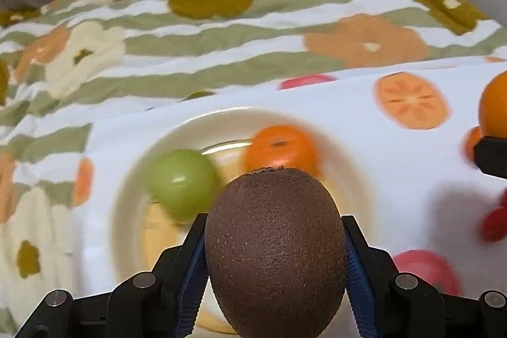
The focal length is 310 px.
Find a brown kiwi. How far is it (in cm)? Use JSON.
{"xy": [274, 226], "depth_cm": 8.8}
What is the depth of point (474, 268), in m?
0.198
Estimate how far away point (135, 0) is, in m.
0.829
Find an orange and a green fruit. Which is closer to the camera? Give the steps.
Orange: at (408, 99), depth ≈ 30.8 cm
Green fruit: at (184, 181), depth ≈ 20.2 cm
Depths: 20.2 < 30.8
Answer: green fruit
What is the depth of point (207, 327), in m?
0.179
